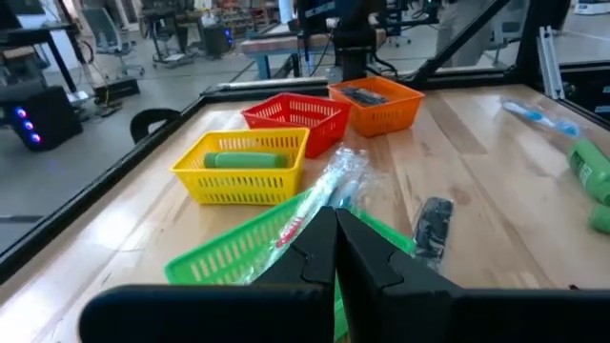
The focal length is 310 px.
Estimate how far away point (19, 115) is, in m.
2.65
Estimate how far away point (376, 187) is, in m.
0.39
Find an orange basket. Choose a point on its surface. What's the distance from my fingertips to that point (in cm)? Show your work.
Where the fingertips would meet: at (335, 228), depth ≈ 11.0 cm
Orange basket: at (384, 118), depth ≈ 49.6 cm
Ahead = object depth − fingertip depth = 49.6 − 11.0 = 38.6 cm
Right of the fingertips ≈ 11.4 cm
Down from the fingertips ≈ -10.8 cm
Total distance = √(ahead² + right² + down²) = √(38.6² + 11.4² + (-10.8)²) = 41.7 cm
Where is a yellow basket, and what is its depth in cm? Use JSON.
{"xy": [216, 186], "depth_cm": 36.4}
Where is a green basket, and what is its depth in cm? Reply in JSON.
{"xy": [214, 265], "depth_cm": 24.9}
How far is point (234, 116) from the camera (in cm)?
66.3
